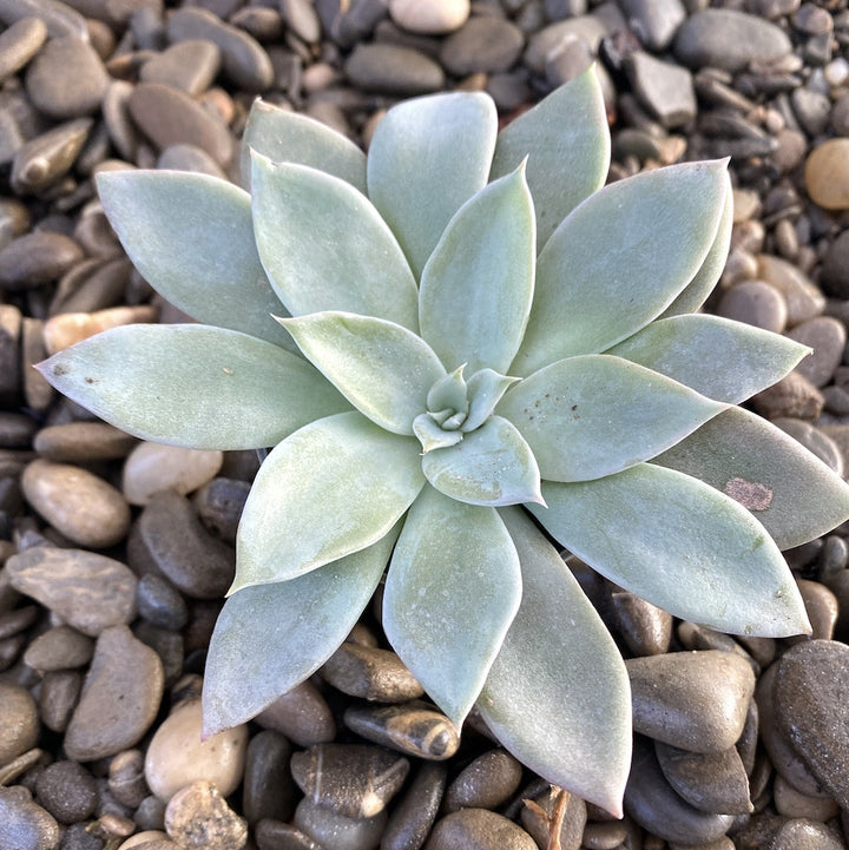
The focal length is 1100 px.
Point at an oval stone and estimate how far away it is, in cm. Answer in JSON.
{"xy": [77, 503], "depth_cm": 23.8}
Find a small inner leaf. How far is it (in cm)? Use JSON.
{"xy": [486, 467], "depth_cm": 19.0}
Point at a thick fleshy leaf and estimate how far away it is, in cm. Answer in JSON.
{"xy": [192, 386], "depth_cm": 19.4}
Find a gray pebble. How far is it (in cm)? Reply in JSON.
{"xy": [116, 697], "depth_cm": 21.6}
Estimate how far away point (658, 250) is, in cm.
19.7
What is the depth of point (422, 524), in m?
0.196
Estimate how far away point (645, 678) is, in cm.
20.8
